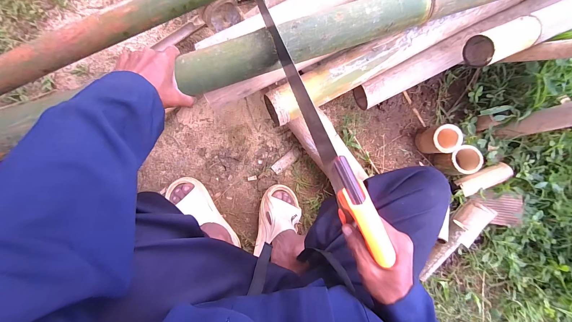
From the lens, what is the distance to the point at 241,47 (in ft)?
1.351

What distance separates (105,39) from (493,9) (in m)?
0.855

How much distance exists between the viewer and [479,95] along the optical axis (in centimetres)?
72.2

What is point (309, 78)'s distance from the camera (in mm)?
514

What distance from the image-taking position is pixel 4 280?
0.181 meters

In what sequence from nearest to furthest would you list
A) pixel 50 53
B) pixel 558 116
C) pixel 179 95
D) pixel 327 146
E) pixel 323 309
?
pixel 323 309
pixel 327 146
pixel 179 95
pixel 50 53
pixel 558 116

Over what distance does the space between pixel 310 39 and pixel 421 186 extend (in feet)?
1.173

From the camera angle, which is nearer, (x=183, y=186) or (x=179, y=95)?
(x=179, y=95)

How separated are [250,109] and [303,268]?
44.6 cm

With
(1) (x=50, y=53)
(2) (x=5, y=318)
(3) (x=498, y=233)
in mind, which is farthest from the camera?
(3) (x=498, y=233)

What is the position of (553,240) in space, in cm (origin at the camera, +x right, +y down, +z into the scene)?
(73.7, 21.9, 68.6)

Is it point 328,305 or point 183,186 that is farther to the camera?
point 183,186

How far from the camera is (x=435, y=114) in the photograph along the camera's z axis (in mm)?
761

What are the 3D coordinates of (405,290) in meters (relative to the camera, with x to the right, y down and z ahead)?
(0.149, 0.162, 0.310)

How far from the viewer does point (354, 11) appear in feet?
1.420

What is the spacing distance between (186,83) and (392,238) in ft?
1.271

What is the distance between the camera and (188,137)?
2.297 feet

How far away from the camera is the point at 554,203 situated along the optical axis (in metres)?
0.699

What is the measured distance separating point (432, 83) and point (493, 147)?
0.258m

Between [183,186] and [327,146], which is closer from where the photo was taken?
[327,146]

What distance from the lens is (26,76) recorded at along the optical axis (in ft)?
1.644

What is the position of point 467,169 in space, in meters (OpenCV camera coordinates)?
(0.514, 0.025, 0.705)

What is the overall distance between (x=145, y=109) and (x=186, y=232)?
8.23 inches
